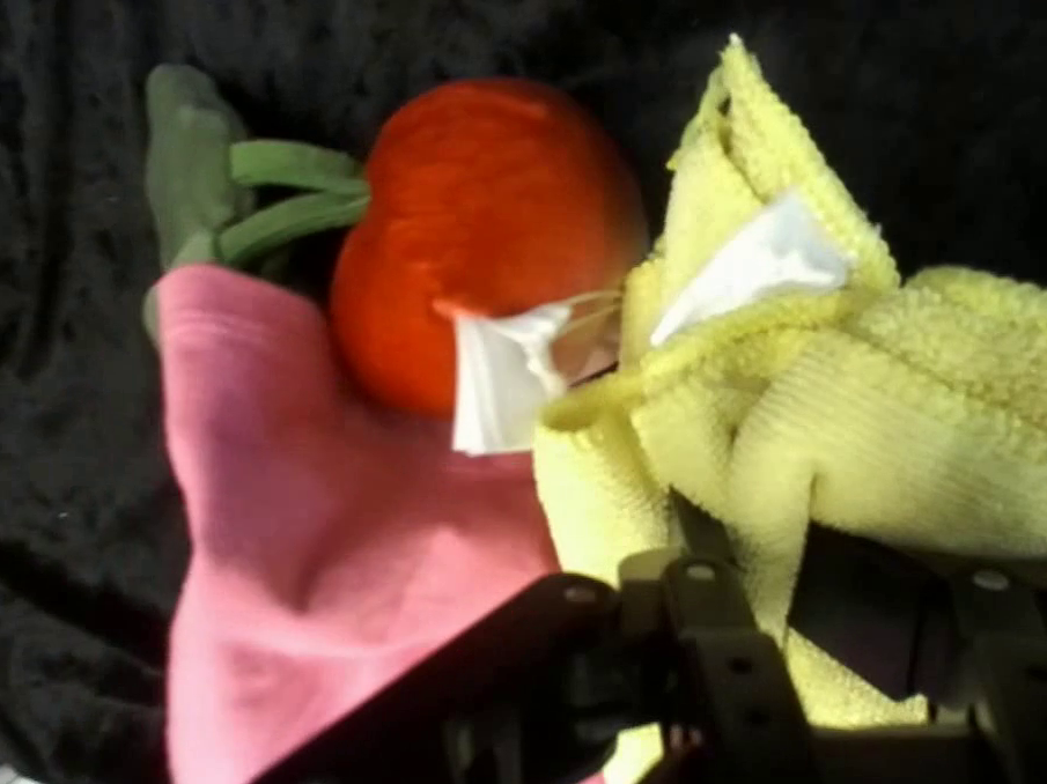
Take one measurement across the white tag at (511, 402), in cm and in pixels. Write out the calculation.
True span ~ 2.6 cm
Endpoints: (511, 451), (513, 317)
Apparent span = sqrt((513 - 511)**2 + (451 - 317)**2) = 134 px
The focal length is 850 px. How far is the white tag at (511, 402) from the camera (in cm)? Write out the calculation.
Depth = focal length * true span / apparent span = 850 * 2.6 / 134 = 16.5 cm
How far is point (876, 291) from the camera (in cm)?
14.0
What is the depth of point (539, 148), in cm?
17.1
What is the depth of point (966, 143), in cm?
19.3
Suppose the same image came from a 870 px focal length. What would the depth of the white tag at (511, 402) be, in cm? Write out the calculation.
Depth = focal length * true span / apparent span = 870 * 2.6 / 134 = 16.9 cm
